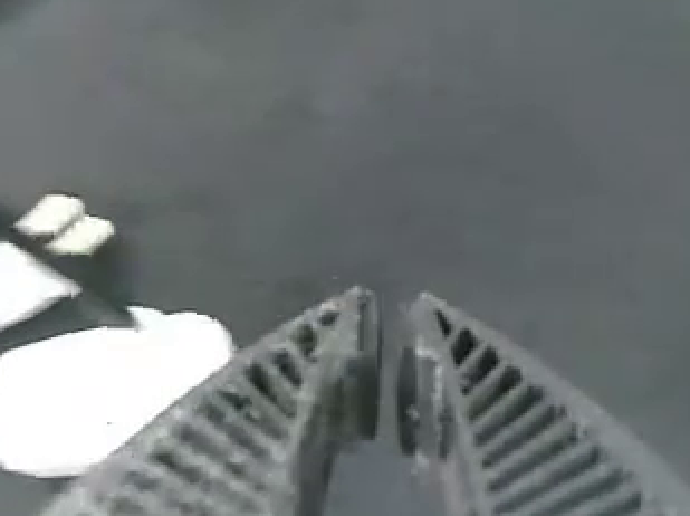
Q1. How far do you reckon the surface at [641, 499] is from the surface at [278, 144]?
[A] 10.9 centimetres
[B] 18.7 centimetres
A1. B

Q2. Depth reading at the surface at [641, 499]?
[A] 18.6 centimetres
[B] 4.6 centimetres
[C] 9.3 centimetres
[D] 2.3 centimetres
A2. C

Q3. What's the distance to the surface at [369, 10] from the camera position?
[A] 27.4 centimetres
[B] 18.5 centimetres
[C] 12.5 centimetres
[D] 40.7 centimetres
A3. A

Q4. What's the distance from my viewpoint to the surface at [278, 144]?
[A] 26.7 centimetres
[B] 9.3 centimetres
[C] 15.8 centimetres
[D] 45.0 centimetres
A4. A

Q5. From the camera, how far is the surface at [280, 99]?
[A] 46.5 centimetres
[B] 9.1 centimetres
[C] 15.7 centimetres
[D] 27.0 centimetres
A5. D

